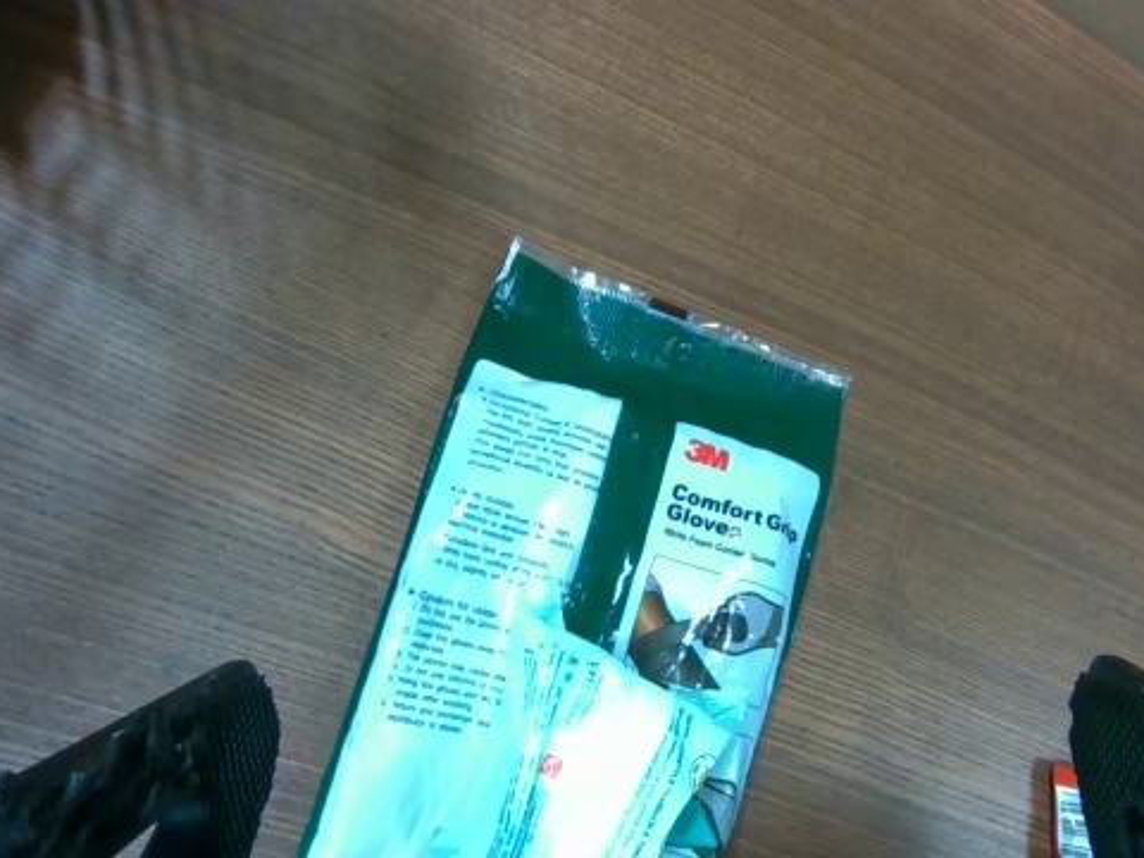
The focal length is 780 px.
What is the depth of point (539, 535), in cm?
24.7
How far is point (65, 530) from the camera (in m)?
0.220
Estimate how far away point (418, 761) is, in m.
0.223
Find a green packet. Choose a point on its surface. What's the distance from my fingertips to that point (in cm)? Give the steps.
Where the fingertips would meet: at (679, 705), depth: about 9.5 cm
Green packet: at (577, 644), depth: about 24.1 cm
Forward = object depth - fingertip depth = 24.1 - 9.5 = 14.6 cm
Right of the fingertips: about -3.3 cm
Down from the fingertips: about 3.3 cm
Distance = sqrt(forward^2 + right^2 + down^2) = sqrt(14.6^2 + (-3.3)^2 + 3.3^2) = 15.3 cm
